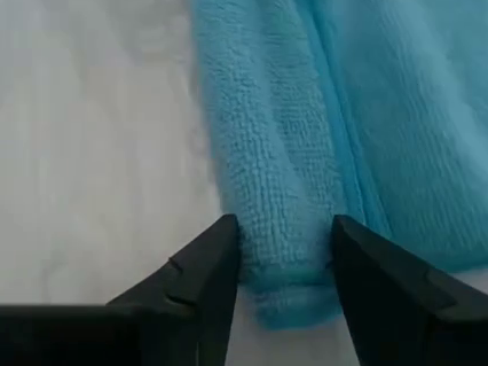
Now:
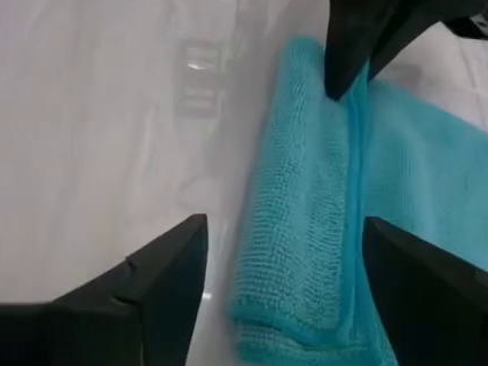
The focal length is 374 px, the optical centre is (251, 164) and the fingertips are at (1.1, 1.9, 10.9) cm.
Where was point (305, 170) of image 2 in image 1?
[257, 76]
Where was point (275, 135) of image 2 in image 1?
[208, 51]
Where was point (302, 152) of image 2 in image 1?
[246, 54]
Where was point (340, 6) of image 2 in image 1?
out of view
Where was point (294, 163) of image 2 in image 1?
[241, 75]
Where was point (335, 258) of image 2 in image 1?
[331, 174]
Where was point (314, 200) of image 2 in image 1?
[281, 108]
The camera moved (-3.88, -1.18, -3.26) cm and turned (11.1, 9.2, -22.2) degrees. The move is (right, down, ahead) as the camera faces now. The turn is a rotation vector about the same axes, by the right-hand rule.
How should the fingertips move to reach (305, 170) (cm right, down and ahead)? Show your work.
Match in image 1: (257, 76)
Lens distortion: small
With the camera's turn undone = (257, 76) rotated by (-11.1, -9.2, 22.2) degrees = (217, 145)
Disparity in x = 217 - 305 = -88 px
Pixels from centre = 217 - 251 = -34 px
Depth = (focal length × move right - pixels from centre × move ahead) / disparity = (374 × (-3.88) - (-34) × (-3.26)) / (-88) = (-1451.12 - 110.84) / (-88) = -1561.96 / (-88) = 17.7 cm
Right of the camera = (x - centre x) × depth / focal length = (305 - 251) × 17.7 / 374 = 2.6 cm
Down from the camera = (y - centre y) × depth / focal length = (170 - 164) × 17.7 / 374 = 0.3 cm
From the fingertips = (right, down, depth) - fingertips = (2.6, 0.3, 17.7) - (1.1, 1.9, 10.9) = (1.5, -1.6, 6.8) cm
Would closing now pinch that exact spot? no
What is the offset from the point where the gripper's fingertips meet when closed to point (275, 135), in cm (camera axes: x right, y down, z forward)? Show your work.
Match in image 1: (208, 51)
Lens distortion: small
With the camera's turn undone = (208, 51) rotated by (-11.1, -9.2, 22.2) degrees = (182, 104)
Disparity in x = 182 - 275 = -93 px
Pixels from centre = 182 - 251 = -69 px
Depth = (focal length × move right - pixels from centre × move ahead) / disparity = (374 × (-3.88) - (-69) × (-3.26)) / (-93) = (-1451.12 - 224.94) / (-93) = -1676.06 / (-93) = 18.0 cm
Right of the camera = (x - centre x) × depth / focal length = (275 - 251) × 18.0 / 374 = 1.2 cm
Down from the camera = (y - centre y) × depth / focal length = (135 - 164) × 18.0 / 374 = -1.4 cm
From the fingertips = (right, down, depth) - fingertips = (1.2, -1.4, 18.0) - (1.1, 1.9, 10.9) = (0.1, -3.3, 7.1) cm
Would closing now pinch that exact spot? no
